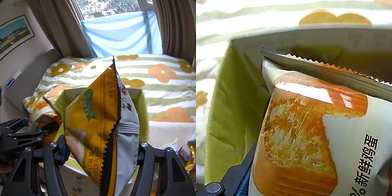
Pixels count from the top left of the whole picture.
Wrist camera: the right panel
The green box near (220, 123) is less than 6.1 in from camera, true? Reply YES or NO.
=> NO
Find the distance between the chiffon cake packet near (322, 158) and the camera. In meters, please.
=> 0.078 m
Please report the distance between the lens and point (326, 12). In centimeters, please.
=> 72.6 cm
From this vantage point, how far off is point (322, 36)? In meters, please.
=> 0.253 m
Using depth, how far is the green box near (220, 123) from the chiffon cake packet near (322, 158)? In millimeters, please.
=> 154 mm
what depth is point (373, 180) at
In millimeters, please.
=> 75 mm
